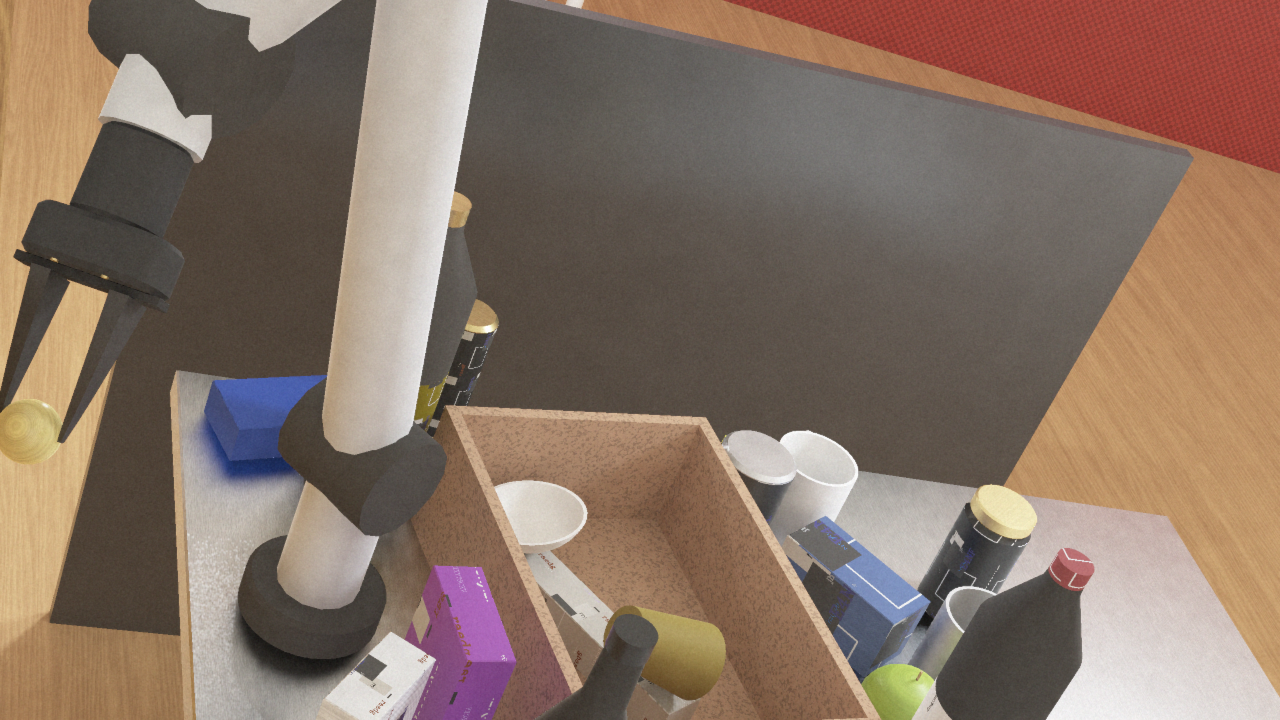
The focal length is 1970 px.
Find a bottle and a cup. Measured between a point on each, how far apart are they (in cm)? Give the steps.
Bottle: at (1016, 650), depth ≈ 148.1 cm
Cup: at (680, 653), depth ≈ 156.2 cm
Gap across the image ≈ 25.1 cm
Depth gap = 156.2 - 148.1 = 8.1 cm
Total distance = √(gap across the image² + depth gap²) = √(25.1² + 8.1²) = 26.4 cm
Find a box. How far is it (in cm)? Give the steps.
Position in the image: (855, 594)
Edges: (822, 517), (900, 652)
Size in pixels = √((900 - 822)² + (652 - 517)²) = 156 px
True size ≈ 14.3 cm
Distance = focal length · true size / size in pixels = 1970 · 14.3 / 156 = 180.6 cm
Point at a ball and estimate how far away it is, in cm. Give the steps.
Position in the image: (29, 431)
Edges: (30, 464), (31, 399)
Size in pixels = √((31 - 30)² + (464 - 399)²) = 65 px
True size ≈ 3.9 cm
Distance = focal length · true size / size in pixels = 1970 · 3.9 / 65 = 118.2 cm
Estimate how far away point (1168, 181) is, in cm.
228.8
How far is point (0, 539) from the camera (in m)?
2.421
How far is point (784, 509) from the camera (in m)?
1.867
